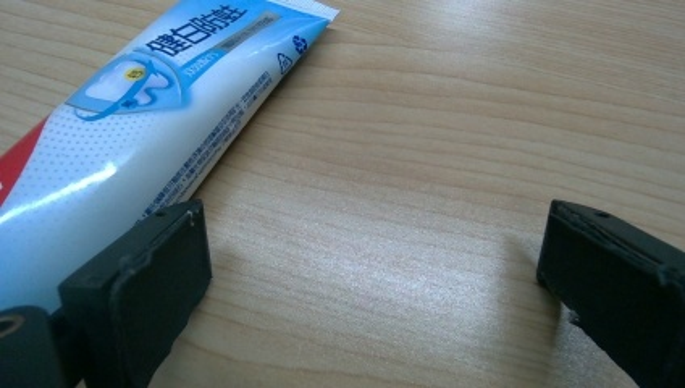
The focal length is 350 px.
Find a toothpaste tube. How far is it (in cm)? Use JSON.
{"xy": [115, 159], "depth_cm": 8.5}
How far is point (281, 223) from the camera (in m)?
0.107
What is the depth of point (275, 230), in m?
0.106
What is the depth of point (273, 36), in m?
0.122
